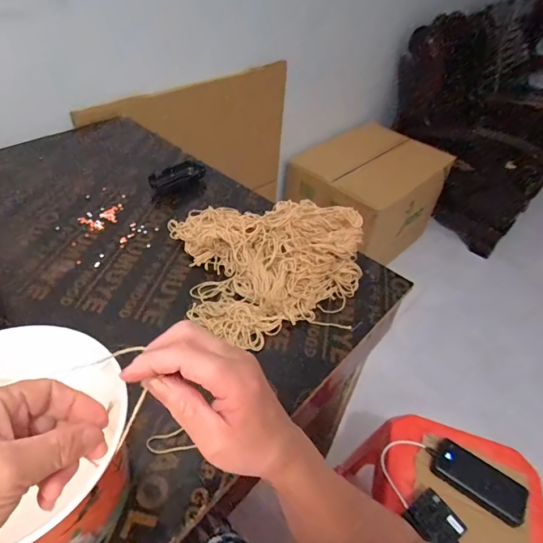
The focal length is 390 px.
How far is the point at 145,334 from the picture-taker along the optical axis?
48.9 cm

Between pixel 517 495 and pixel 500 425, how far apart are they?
1036 millimetres

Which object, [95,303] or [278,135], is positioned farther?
[278,135]

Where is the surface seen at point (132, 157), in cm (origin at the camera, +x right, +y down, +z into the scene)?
(-28.2, -23.3, 78.7)

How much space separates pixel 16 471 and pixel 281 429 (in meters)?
0.15

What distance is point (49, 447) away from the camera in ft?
0.70

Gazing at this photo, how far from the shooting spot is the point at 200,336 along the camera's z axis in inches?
10.30

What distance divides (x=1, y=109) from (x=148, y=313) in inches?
25.14

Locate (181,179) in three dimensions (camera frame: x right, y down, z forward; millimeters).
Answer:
(-172, -174, 736)

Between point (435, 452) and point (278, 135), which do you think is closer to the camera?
point (435, 452)

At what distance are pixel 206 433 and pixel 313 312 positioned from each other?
309 mm

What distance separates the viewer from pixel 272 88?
146.7 cm

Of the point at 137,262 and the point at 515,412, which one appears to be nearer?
the point at 137,262

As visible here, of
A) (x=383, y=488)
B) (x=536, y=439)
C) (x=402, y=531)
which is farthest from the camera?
(x=536, y=439)

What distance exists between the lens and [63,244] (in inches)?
23.50

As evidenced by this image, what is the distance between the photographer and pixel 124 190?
2.327 feet

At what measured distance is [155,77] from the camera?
73.07 inches

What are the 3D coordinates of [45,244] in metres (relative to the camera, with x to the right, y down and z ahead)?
(-0.347, -0.041, 0.591)

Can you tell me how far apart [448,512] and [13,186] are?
3.097ft

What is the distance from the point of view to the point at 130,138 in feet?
2.82

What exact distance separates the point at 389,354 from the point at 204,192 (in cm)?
125.3

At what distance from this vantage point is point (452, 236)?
2076 millimetres

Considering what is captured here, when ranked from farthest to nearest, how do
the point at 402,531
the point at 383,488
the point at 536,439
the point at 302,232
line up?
1. the point at 536,439
2. the point at 383,488
3. the point at 302,232
4. the point at 402,531
